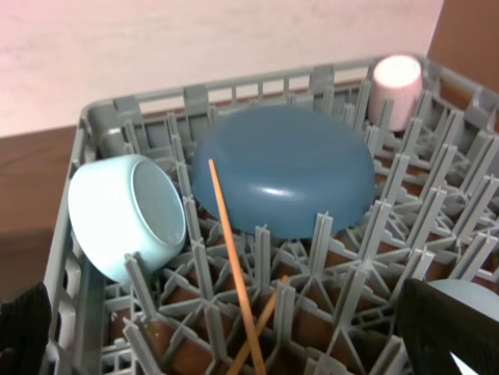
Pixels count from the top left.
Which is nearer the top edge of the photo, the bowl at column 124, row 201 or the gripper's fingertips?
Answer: The bowl at column 124, row 201 is closer to the top edge than the gripper's fingertips.
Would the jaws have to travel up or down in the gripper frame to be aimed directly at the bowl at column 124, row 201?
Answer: To aim directly at the bowl at column 124, row 201, the end effector must shift, in its own frame, down.
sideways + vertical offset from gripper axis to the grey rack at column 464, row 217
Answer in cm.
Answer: The in-plane displacement from the gripper axis to the grey rack at column 464, row 217 amounts to 24.3 centimetres to the right and 10.1 centimetres down.
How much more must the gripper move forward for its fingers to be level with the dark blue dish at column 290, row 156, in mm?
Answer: Roughly 228 millimetres ahead of the tips.
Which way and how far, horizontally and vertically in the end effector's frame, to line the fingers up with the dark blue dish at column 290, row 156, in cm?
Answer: Go 5.8 centimetres to the right and 3.6 centimetres down.
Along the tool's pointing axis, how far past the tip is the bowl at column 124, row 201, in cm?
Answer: 16.1 centimetres or so.
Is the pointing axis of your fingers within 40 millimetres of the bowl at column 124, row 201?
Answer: nope
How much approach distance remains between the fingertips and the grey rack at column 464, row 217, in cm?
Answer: 23.0 centimetres in the pointing direction.
